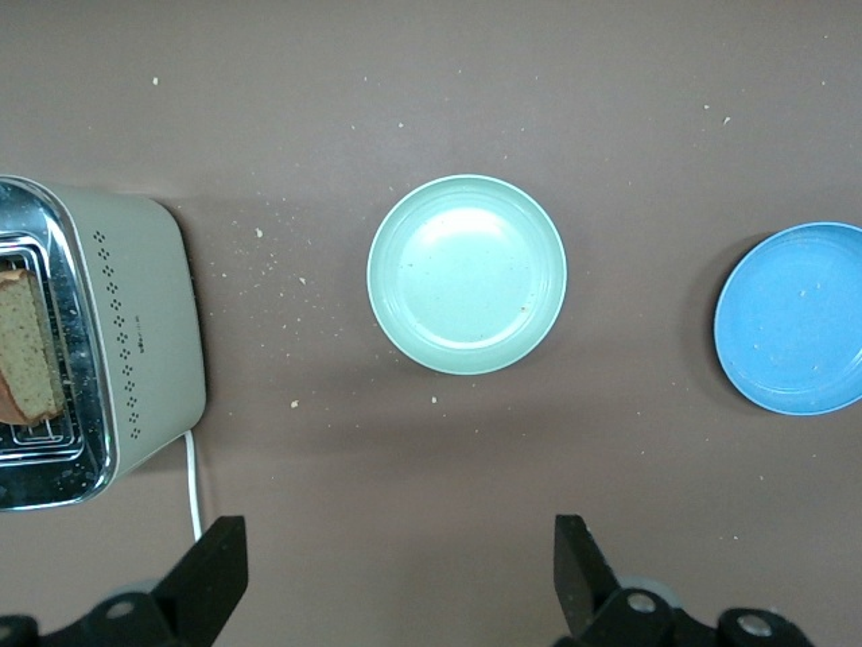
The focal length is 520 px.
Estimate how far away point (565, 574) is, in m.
0.14
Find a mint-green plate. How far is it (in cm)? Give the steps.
Location: (468, 274)
Endpoints: (367, 275), (567, 275)
Size in the image = 567 - 367 = 200 px
Real size ≈ 20.0 cm
Depth = focal length · real size / size in the image = 520 · 20.0 / 200 = 52.0 cm
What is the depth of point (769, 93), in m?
0.51
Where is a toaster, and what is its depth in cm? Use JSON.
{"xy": [135, 337], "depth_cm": 42.2}
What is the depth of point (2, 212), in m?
0.36
